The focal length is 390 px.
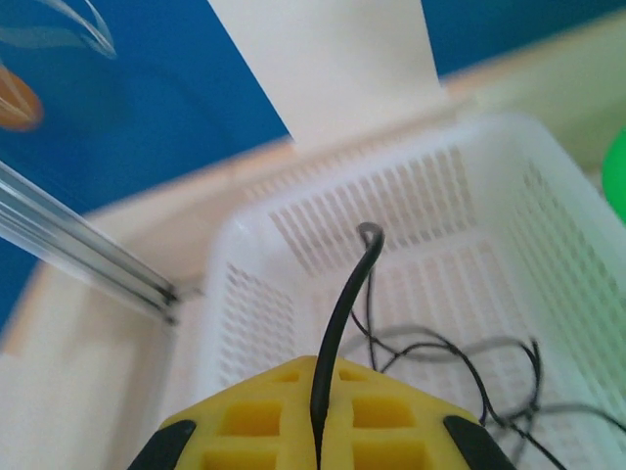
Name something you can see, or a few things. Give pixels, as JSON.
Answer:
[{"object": "loose black cables", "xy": [469, 365]}]

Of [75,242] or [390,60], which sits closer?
[390,60]

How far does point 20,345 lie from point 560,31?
1.671ft

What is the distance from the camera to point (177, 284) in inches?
19.76

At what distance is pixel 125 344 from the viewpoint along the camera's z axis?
0.457 m

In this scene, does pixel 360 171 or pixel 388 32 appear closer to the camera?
pixel 388 32

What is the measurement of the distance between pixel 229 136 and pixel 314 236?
0.113m

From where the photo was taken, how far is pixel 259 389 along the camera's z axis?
0.074 m

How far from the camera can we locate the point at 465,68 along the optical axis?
27.8 cm

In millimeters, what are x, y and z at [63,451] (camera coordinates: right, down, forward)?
(-239, 207, 364)

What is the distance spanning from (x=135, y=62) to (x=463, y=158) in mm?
249

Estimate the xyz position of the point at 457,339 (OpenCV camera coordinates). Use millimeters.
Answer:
(110, 80, 293)

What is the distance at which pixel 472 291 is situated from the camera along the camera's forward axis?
1.011 ft

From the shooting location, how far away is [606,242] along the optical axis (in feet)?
0.652

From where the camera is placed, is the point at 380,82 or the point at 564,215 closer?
the point at 564,215

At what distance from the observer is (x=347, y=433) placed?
60mm

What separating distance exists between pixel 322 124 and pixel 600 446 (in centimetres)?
28.4

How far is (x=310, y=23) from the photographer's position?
0.831 feet
